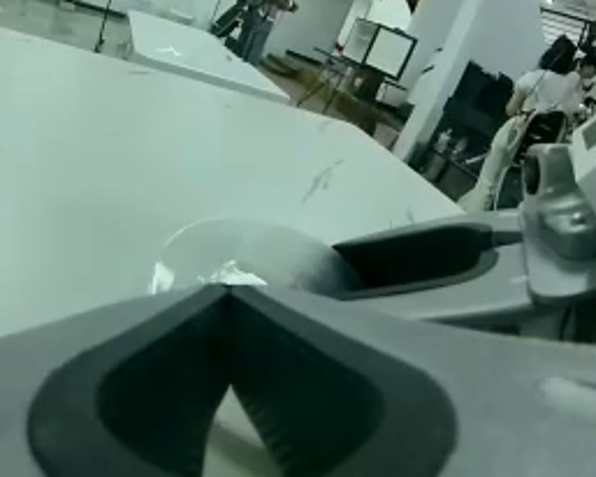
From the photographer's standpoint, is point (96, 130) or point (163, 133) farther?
point (163, 133)

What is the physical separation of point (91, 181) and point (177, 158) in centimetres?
9.9

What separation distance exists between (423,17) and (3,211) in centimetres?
481.2

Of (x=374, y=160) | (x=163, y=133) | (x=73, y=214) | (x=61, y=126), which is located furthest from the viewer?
(x=374, y=160)

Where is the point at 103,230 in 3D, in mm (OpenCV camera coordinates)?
(-122, 1, 206)

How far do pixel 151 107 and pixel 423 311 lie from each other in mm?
367

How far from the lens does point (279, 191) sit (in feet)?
1.18

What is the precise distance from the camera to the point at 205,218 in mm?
268

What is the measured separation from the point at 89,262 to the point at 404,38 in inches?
141.77

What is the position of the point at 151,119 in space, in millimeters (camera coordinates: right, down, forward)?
(-162, -127, 349)

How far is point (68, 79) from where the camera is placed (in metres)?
0.32

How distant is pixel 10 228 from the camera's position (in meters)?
0.17

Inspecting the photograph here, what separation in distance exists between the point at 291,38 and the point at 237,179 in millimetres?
5143

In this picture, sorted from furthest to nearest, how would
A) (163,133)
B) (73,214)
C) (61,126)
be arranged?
(163,133) > (61,126) > (73,214)

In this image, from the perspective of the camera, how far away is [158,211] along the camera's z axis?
0.25 m

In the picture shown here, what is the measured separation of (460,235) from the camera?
187 millimetres

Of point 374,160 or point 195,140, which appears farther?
point 374,160

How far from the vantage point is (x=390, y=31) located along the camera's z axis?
118.65 inches

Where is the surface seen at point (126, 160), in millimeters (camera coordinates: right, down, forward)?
(-146, -60, 271)

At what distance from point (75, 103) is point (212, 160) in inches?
6.35

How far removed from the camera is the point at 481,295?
0.14 m

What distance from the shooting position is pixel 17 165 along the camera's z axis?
0.20 metres
